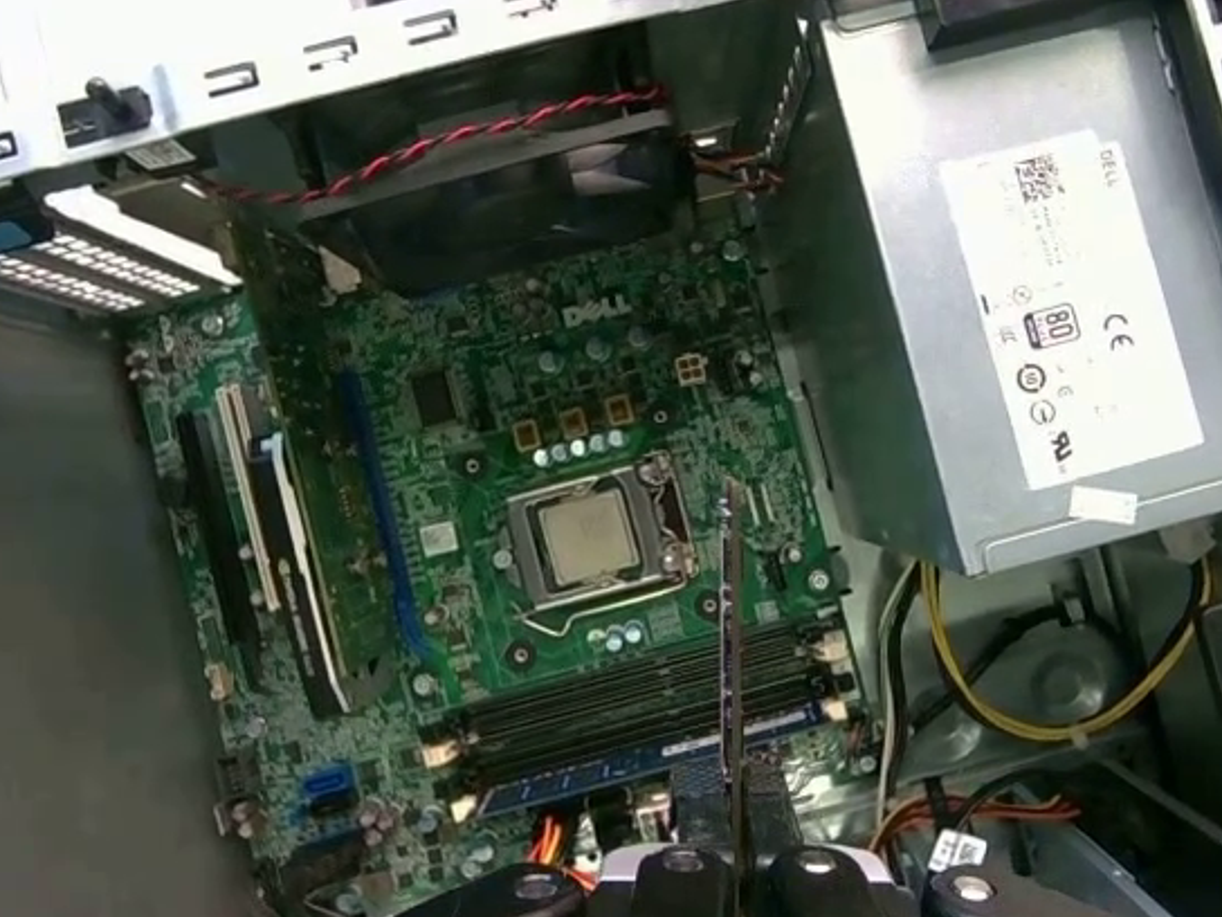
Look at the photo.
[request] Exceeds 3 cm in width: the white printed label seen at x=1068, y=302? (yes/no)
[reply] Yes.
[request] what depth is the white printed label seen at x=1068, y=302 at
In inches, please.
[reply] I'd say 8.1 in.
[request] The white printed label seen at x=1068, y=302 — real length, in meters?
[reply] Somewhere around 0.077 m.
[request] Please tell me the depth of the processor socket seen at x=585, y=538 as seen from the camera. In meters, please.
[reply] About 0.339 m from the camera.
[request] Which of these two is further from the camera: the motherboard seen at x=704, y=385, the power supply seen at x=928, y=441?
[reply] That's the motherboard.
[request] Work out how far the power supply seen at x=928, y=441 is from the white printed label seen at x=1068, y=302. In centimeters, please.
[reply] Best guess: 4.5 cm.
